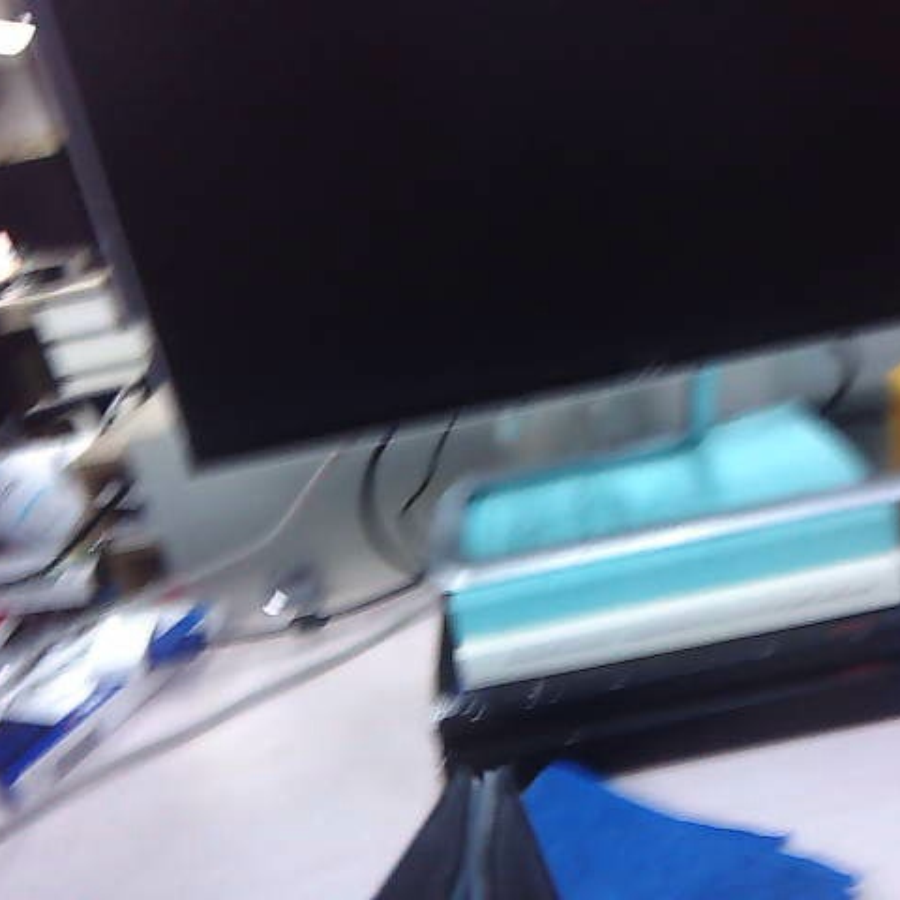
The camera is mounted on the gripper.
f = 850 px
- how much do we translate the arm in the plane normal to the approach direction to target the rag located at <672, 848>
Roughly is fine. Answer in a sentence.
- Slide 2 inches to the right and 11 inches down.
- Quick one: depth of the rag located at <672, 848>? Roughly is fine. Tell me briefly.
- Close to 16 inches.
